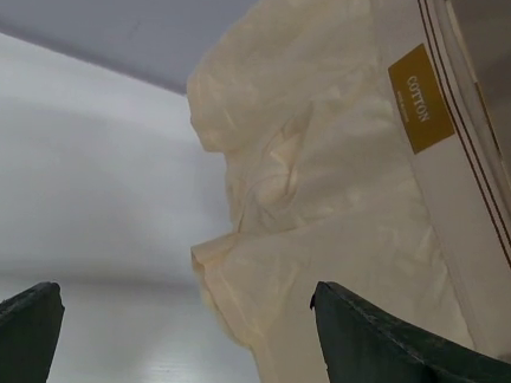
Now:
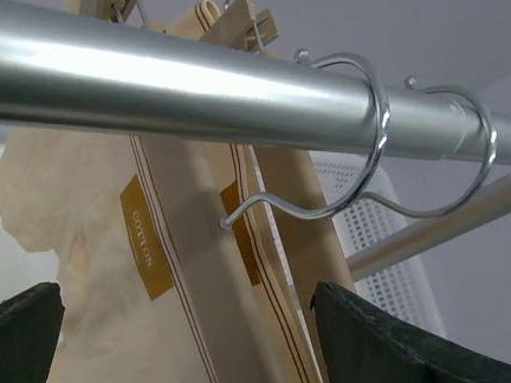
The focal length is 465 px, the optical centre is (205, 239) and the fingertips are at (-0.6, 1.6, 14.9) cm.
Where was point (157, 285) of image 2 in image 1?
[430, 136]
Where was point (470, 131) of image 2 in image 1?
out of view
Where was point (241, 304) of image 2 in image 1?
out of view
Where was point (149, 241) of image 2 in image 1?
[428, 99]
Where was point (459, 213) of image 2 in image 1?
out of view
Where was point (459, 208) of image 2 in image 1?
out of view
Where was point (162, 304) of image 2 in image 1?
[431, 154]
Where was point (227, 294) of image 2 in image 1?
out of view
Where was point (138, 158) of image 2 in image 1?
[430, 27]
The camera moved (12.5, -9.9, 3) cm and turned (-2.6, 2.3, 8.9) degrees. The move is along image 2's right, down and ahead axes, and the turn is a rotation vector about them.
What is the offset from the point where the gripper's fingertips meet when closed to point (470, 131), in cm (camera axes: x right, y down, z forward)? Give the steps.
Match in image 1: out of view, so can't triangulate
Estimated depth ≈ 13.8 cm
Right of the camera = (x − centre x) × depth / focal length = (470 − 205) × 13.8 / 465 = 7.9 cm
Down from the camera = (y − centre y) × depth / focal length = (131 − 239) × 13.8 / 465 = -3.2 cm
Offset = (right, down, depth) − fingertips = (7.9, -3.2, 13.8) − (-0.6, 1.6, 14.9) = (8.5, -4.8, -1.1) cm
If I closed now, would that point be between the fingertips? no
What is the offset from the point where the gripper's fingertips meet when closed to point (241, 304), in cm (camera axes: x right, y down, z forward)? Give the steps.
Match in image 1: out of view, so can't triangulate
Estimated depth ≈ 16.6 cm
Right of the camera = (x − centre x) × depth / focal length = (241 − 205) × 16.6 / 465 = 1.3 cm
Down from the camera = (y − centre y) × depth / focal length = (304 − 239) × 16.6 / 465 = 2.3 cm
Offset = (right, down, depth) − fingertips = (1.3, 2.3, 16.6) − (-0.6, 1.6, 14.9) = (1.9, 0.7, 1.7) cm
If I closed now, would that point be between the fingertips? maybe
